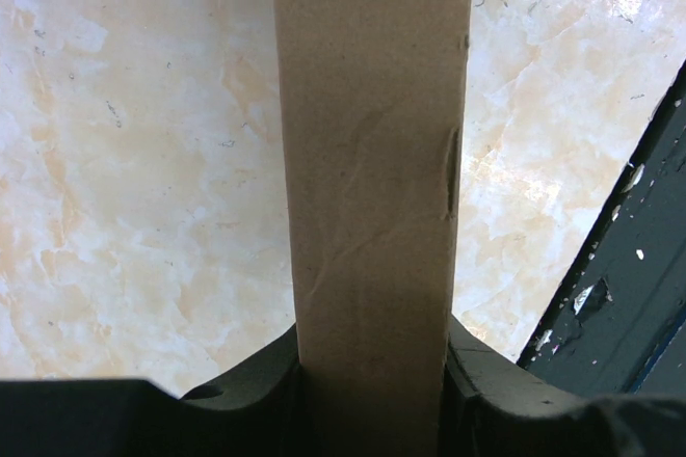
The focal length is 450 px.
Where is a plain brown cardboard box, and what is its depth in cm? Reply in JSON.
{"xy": [372, 54], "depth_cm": 6.8}
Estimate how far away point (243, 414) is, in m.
0.054
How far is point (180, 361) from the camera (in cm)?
24.5
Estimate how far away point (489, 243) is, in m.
0.223
